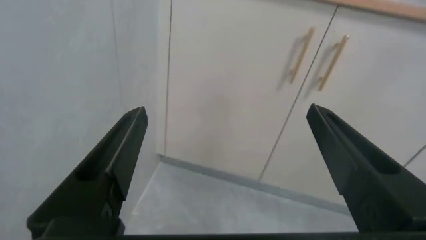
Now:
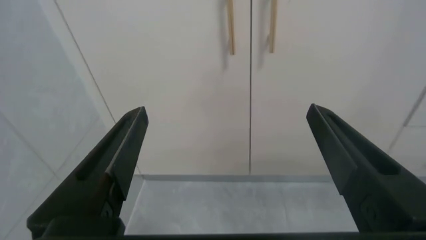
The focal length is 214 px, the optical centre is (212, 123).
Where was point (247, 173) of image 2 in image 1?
[257, 178]
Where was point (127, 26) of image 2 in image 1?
[218, 36]
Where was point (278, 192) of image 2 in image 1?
[276, 203]
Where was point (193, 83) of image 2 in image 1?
[248, 94]
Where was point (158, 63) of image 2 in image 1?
[228, 70]
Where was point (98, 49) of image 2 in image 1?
[185, 44]
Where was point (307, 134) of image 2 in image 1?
[318, 160]
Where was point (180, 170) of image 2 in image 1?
[201, 161]
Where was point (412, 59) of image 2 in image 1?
[415, 125]
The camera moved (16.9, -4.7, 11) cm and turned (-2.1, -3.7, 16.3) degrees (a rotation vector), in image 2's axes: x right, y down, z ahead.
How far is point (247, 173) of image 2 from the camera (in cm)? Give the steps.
Match in image 1: (257, 178)
Lens distortion: small
With the camera's turn undone = (257, 178) rotated by (2.1, 3.7, -16.3) degrees = (284, 154)
Disparity in x = 284 - 247 = 37 px
Pixels from centre = 284 - 212 = 72 px
Depth = (focal length * move right - pixels from centre * move ahead) / disparity = (214 * 16.9 - 72 * 11) / 37 = (3616.6 - 792) / 37 = 2824.6 / 37 = 76.3 cm
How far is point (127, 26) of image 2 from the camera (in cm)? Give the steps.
Match in image 1: (218, 36)
Lens distortion: small
With the camera's turn undone = (218, 36) rotated by (2.1, 3.7, -16.3) degrees = (206, 27)
Disparity in x = 206 - 127 = 79 px
Pixels from centre = 206 - 212 = -6 px
Depth = (focal length * move right - pixels from centre * move ahead) / disparity = (214 * 16.9 - (-6) * 11) / 79 = (3616.6 - (-66)) / 79 = 3682.6 / 79 = 46.6 cm
